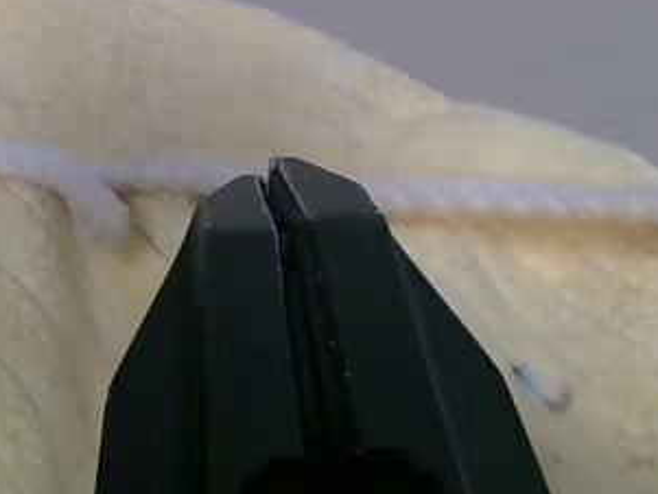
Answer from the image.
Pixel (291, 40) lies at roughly 8.9 inches from the camera.
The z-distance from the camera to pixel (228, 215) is 3.1 inches.
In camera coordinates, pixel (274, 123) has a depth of 8.2 inches.
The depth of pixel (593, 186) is 8.0 inches.
